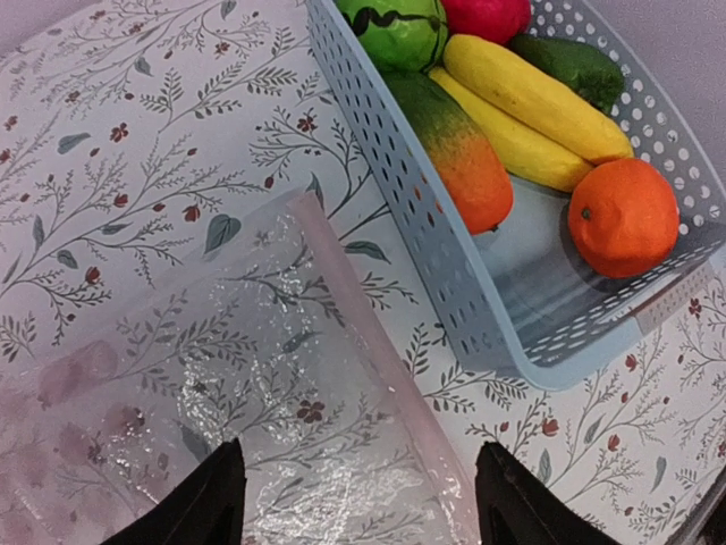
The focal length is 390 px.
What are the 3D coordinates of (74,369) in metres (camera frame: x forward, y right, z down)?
(0.187, -0.174, 0.062)

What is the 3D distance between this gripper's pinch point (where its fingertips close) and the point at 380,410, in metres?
0.109

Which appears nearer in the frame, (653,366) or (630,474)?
(630,474)

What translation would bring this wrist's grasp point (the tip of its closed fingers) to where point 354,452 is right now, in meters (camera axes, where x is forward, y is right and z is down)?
(0.097, -0.003, 0.047)

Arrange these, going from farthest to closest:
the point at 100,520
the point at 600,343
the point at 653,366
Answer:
1. the point at 653,366
2. the point at 100,520
3. the point at 600,343

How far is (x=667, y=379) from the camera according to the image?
217 mm

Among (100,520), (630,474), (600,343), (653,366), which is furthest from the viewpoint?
(653,366)

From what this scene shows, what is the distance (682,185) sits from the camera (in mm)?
201

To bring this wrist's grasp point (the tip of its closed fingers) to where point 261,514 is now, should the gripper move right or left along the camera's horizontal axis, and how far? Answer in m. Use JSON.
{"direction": "left", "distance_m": 0.053}

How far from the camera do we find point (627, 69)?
20.9cm

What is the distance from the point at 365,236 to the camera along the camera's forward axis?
0.749ft

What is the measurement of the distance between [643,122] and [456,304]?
8.09 inches

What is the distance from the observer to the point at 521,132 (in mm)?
216

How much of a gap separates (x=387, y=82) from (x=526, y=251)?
5.32 inches

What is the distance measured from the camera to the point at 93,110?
242 millimetres

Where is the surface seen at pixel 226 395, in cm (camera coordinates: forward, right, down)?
(19.4, -7.2, 6.9)

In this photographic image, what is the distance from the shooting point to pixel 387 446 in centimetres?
19.4

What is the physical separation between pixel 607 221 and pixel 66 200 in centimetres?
35.2

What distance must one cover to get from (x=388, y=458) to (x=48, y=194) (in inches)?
11.49

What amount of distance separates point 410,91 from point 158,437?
0.784 ft

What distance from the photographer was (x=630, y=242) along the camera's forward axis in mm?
182

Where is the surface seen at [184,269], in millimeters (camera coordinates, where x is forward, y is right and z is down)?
(213, -103, 1)

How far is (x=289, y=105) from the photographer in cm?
25.4

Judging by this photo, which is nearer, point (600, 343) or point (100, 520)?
point (600, 343)

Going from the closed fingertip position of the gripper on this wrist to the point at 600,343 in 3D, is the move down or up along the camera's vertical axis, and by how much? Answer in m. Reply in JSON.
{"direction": "up", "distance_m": 0.022}

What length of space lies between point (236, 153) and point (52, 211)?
5.69 inches
